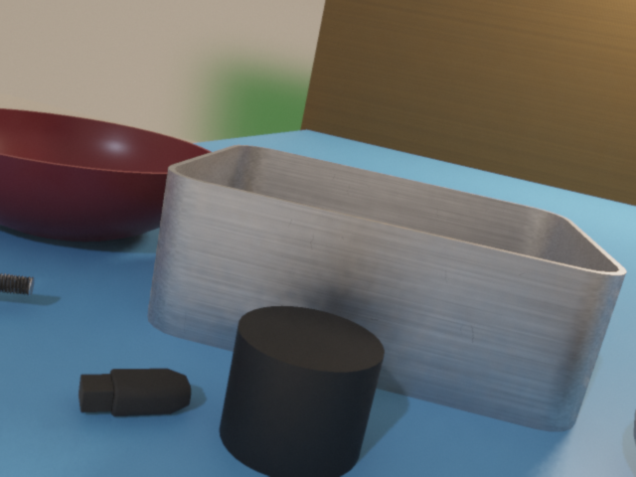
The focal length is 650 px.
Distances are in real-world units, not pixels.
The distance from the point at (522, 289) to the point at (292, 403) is 10.3 centimetres.
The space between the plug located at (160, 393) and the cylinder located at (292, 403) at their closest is 1.1 centimetres.
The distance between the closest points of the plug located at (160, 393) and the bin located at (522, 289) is 4.2 centimetres.
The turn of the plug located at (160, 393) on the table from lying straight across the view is 23°.
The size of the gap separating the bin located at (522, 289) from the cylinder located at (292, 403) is 2.6 centimetres.
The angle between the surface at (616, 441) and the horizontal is 0°.
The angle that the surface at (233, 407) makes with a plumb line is 0°.
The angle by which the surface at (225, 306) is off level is 90°.
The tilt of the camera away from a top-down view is 75°.
